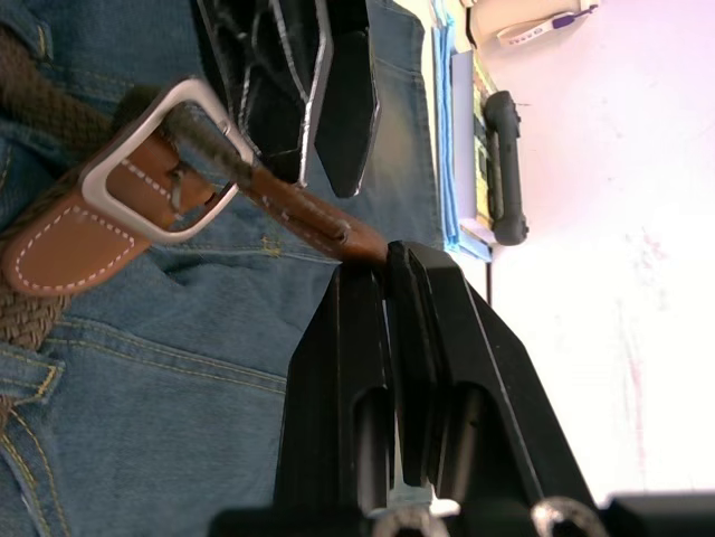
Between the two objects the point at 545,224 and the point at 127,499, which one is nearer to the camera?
the point at 127,499

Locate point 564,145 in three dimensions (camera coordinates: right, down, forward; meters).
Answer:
(0.333, -0.180, 0.690)

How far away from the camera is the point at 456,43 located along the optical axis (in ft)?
2.215

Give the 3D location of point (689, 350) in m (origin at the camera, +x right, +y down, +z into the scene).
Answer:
(0.437, 0.119, 0.562)

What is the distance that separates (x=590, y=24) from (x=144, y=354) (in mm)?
815

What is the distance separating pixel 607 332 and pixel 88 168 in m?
0.670

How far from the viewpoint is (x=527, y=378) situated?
0.201 feet

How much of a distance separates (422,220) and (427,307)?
0.420 m

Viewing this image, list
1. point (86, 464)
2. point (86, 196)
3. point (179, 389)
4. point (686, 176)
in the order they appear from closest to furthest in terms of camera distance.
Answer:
point (86, 196) → point (86, 464) → point (179, 389) → point (686, 176)

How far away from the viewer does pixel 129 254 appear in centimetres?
12.9

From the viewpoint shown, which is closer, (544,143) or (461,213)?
(461,213)

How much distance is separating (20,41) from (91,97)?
0.096 ft

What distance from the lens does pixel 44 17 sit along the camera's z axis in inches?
6.55

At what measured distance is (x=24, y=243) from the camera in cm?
11.3

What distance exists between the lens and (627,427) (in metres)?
0.578

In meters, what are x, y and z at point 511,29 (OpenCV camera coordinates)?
(0.257, -0.377, 0.714)

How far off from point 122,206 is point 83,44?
0.112 m

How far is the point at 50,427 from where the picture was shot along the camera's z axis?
0.156m

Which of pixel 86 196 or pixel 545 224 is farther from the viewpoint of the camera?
pixel 545 224

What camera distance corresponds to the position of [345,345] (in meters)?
0.065

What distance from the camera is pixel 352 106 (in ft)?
0.427

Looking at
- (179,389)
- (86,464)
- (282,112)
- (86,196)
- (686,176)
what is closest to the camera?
(282,112)

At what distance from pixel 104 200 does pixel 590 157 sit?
2.348ft
